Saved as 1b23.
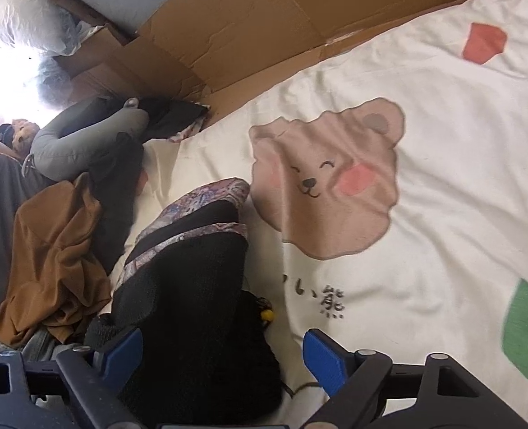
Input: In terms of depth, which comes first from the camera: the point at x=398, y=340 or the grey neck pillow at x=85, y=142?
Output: The point at x=398, y=340.
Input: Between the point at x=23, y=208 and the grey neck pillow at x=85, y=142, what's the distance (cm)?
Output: About 19.0 centimetres.
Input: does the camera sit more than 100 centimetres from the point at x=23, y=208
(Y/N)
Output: N.
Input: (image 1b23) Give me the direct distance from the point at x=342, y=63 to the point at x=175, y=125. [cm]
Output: About 35.8 centimetres.
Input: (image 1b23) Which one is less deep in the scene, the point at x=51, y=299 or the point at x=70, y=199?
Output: The point at x=51, y=299.
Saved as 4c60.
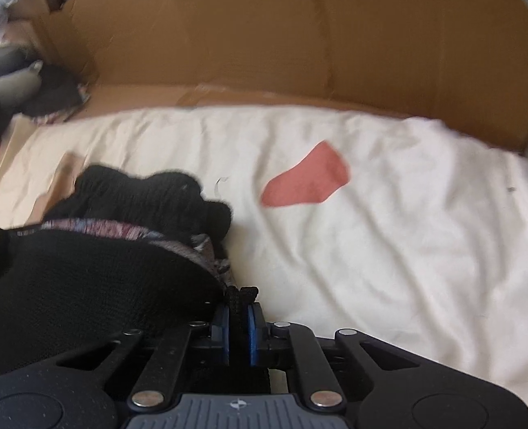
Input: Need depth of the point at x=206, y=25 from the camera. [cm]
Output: About 33.8 centimetres.
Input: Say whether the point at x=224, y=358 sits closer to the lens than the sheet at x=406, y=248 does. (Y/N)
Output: Y.
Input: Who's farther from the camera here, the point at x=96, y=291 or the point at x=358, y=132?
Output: The point at x=358, y=132.
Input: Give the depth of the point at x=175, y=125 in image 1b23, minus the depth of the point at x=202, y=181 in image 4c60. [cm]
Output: 36.7 centimetres.
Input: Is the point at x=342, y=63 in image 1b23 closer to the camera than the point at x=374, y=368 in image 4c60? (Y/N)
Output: N.
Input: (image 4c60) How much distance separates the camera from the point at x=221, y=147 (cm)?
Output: About 28.5 centimetres.
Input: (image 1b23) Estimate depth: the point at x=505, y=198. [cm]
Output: About 18.9 centimetres.
